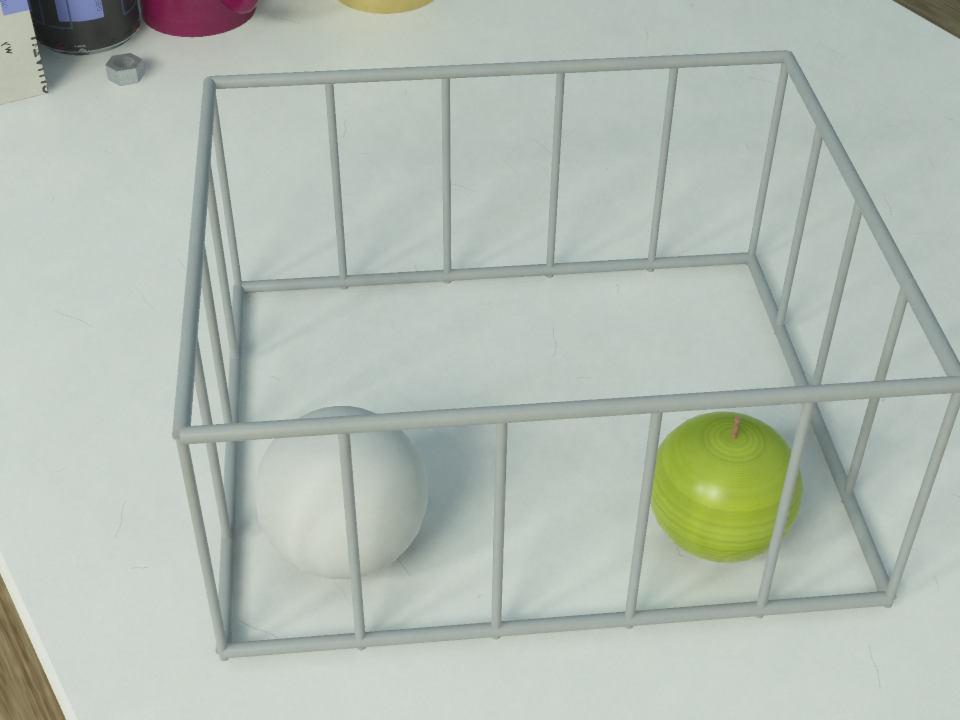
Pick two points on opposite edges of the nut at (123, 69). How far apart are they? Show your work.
Physical span ~ 2.1 cm
Edges: (107, 72), (143, 66)
Span in the image = sqrt((143 - 107)**2 + (72 - 66)**2) = 36 px
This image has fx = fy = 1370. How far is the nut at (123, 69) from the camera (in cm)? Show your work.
Depth = focal length * physical span / span in the image = 1370 * 2.1 / 36 = 79.9 cm
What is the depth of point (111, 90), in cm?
81.0
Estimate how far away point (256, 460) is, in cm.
58.8
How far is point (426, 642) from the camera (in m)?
0.515
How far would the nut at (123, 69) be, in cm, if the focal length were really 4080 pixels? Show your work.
Depth = focal length * physical span / span in the image = 4080 * 2.1 / 36 = 238.0 cm
